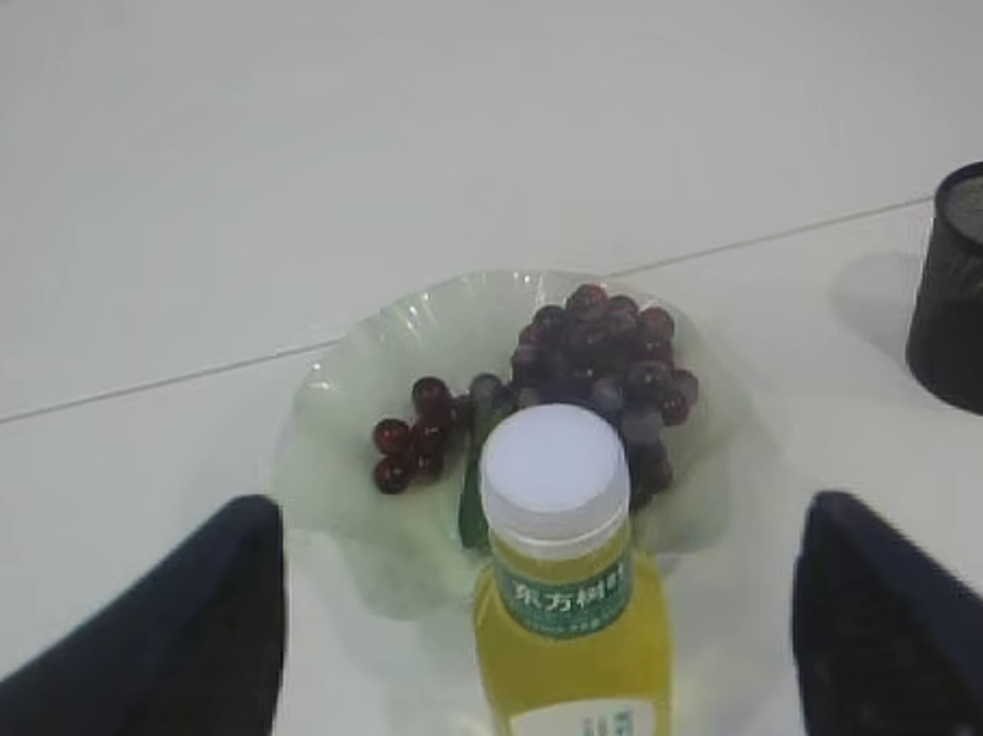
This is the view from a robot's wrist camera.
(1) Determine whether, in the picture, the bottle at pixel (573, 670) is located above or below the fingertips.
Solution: below
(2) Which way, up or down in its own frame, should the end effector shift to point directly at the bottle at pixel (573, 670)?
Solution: down
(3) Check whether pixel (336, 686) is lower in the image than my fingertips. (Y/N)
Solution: Y
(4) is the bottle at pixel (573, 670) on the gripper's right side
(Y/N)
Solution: Y
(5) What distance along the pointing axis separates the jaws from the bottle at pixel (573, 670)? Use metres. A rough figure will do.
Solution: 0.15
